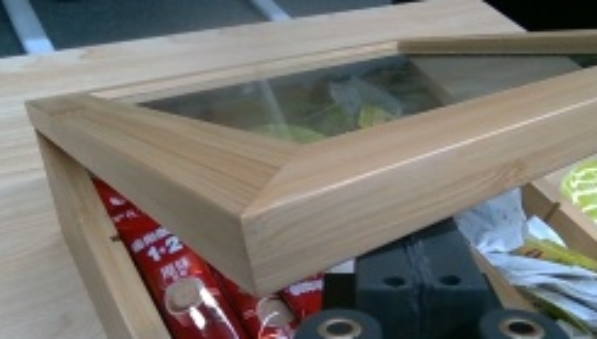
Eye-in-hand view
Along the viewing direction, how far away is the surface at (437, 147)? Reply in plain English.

Depth: 3.5 inches.

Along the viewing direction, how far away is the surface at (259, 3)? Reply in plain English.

Depth: 77.8 inches.

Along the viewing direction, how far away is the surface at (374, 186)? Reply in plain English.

Depth: 3.3 inches.

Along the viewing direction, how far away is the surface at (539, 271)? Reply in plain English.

Depth: 9.2 inches.

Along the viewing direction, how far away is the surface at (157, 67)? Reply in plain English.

Depth: 17.3 inches.

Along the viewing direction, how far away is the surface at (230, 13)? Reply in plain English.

Depth: 77.0 inches.

